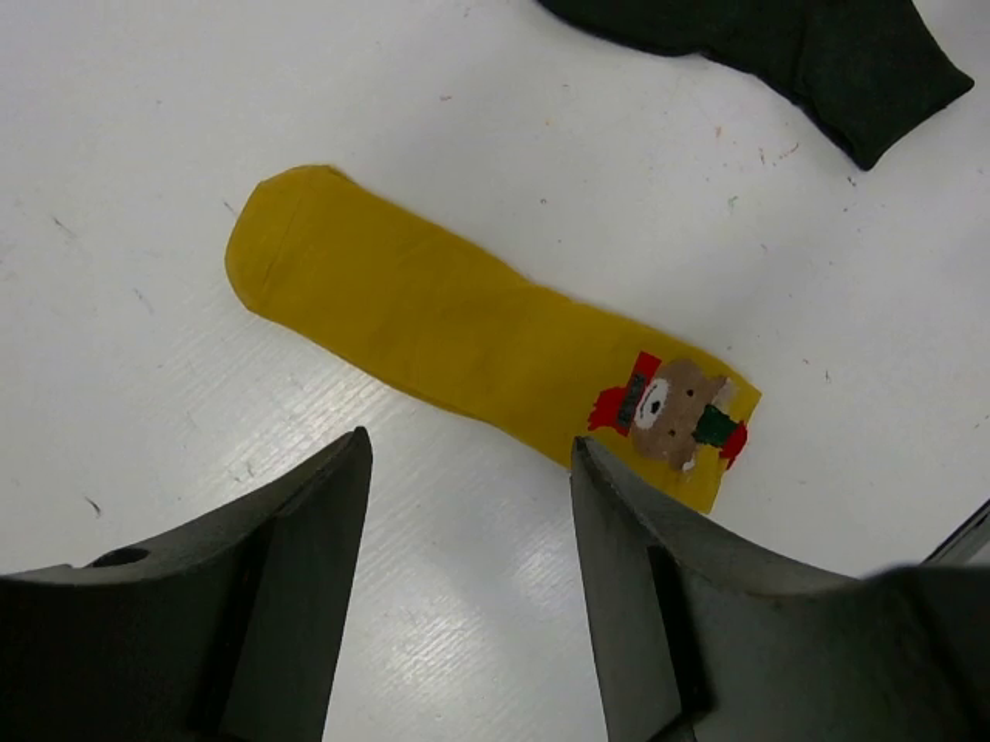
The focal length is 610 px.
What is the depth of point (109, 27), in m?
0.314
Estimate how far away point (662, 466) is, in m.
0.307
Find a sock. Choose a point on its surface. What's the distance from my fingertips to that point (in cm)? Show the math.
Where the fingertips would meet: pixel (468, 447), depth ≈ 14.9 cm
Sock: pixel (396, 294), depth ≈ 30.8 cm
Ahead = object depth - fingertip depth = 30.8 - 14.9 = 15.9 cm
Right of the fingertips ≈ -4.3 cm
Down from the fingertips ≈ -5.9 cm
Total distance = √(ahead² + right² + down²) = √(15.9² + (-4.3)² + (-5.9)²) = 17.5 cm
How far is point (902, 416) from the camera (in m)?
0.326
